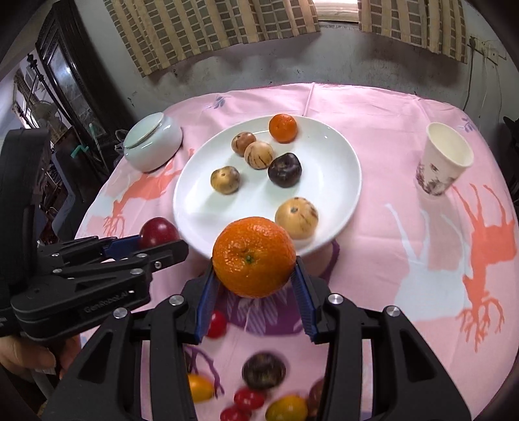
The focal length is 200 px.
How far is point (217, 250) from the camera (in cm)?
9.9
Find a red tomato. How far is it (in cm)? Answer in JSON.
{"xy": [219, 322], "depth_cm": 17.8}
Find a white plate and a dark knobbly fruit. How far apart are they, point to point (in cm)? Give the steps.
White plate: at (330, 181), depth ≈ 24.5 cm
Dark knobbly fruit: at (285, 170), depth ≈ 24.6 cm
Offset across the image ≈ 6.1 cm
Depth offset = 24.6 - 24.5 = 0.1 cm
Straight-line distance = sqrt(offset across the image^2 + depth offset^2) = sqrt(6.1^2 + 0.1^2) = 6.1 cm
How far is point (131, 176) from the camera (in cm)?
39.2
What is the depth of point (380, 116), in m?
0.28
